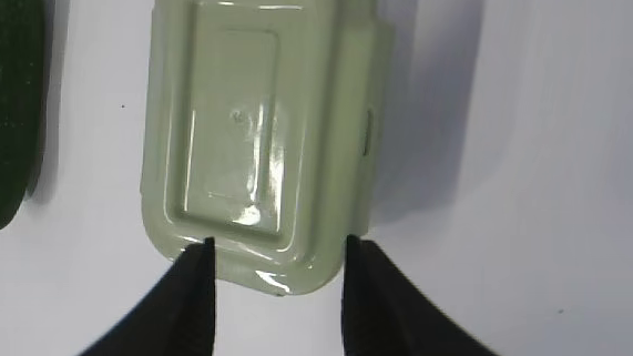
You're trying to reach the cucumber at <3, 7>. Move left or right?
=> Left.
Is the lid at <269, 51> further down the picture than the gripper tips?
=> No.
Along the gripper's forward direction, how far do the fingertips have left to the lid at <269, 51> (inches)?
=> Roughly 4.3 in.
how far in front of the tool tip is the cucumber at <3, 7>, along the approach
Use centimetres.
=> Roughly 22.6 cm.
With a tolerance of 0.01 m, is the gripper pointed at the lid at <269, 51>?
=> No.
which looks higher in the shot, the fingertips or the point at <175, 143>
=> The point at <175, 143>.
